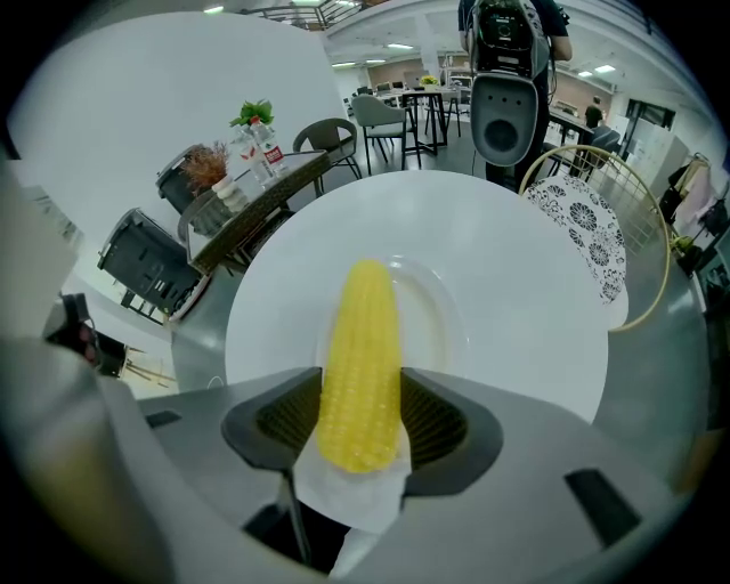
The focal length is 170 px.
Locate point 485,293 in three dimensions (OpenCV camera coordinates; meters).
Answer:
(0.126, 0.007, 0.156)

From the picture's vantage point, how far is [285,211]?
939mm

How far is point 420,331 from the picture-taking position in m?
0.153

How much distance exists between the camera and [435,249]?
0.198m

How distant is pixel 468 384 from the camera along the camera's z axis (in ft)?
0.245

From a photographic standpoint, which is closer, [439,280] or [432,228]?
[439,280]

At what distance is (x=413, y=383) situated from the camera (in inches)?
3.72

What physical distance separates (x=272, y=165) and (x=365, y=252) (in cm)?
62.7

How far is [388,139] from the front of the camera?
7.290 ft

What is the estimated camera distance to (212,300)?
1.267 meters

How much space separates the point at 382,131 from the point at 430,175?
155.0 cm

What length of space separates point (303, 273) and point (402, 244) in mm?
134

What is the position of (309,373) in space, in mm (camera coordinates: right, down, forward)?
(-34, 55, 100)

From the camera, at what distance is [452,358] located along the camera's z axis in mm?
134

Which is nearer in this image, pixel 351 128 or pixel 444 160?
pixel 351 128

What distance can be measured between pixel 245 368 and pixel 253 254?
0.916 meters
